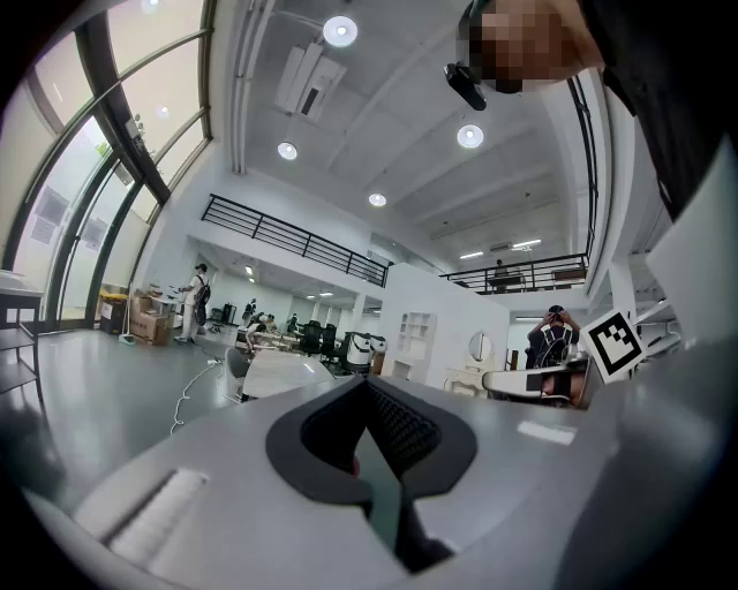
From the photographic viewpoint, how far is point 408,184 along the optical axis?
4.731 m

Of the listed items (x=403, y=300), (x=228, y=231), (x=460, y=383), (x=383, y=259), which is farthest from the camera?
(x=383, y=259)

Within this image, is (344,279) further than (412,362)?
Yes

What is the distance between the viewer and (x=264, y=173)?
417.2cm

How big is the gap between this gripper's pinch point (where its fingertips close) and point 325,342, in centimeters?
445.7

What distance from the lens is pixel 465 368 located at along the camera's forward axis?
10.515 ft

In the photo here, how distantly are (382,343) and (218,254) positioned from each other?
5.274 meters

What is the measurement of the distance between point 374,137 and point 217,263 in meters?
5.631

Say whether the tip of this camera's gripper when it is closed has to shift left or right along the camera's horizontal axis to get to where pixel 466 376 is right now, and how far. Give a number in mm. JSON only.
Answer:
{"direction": "right", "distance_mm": 2044}

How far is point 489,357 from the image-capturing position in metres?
2.930

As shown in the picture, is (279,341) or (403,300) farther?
(403,300)

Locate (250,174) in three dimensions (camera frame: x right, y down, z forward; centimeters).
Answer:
(-326.3, -347.5, 396.1)

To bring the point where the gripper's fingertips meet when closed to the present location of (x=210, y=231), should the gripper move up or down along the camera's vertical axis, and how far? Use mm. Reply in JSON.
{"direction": "up", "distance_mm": 1581}

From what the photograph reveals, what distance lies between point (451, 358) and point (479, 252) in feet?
16.468

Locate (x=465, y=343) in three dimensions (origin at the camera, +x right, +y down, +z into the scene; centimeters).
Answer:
(226.7, 113.3, 338.9)

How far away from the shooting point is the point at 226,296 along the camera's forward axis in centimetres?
467.3

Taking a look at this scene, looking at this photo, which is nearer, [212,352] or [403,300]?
[212,352]

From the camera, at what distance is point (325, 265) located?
4933 millimetres

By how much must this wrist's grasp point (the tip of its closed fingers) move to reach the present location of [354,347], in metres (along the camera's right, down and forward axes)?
(-0.210, 1.409, 4.357)

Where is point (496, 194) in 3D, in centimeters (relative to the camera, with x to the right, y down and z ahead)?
(414.1, -304.8, 411.0)

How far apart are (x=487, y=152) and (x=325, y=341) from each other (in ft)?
21.419

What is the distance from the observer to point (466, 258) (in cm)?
680.9

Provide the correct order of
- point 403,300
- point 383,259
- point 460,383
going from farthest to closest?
point 383,259 → point 403,300 → point 460,383

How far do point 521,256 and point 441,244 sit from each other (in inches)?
128.02

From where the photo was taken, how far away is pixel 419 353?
13.275ft

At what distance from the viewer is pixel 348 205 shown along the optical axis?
17.083ft

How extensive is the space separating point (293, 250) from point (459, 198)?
17.493 feet
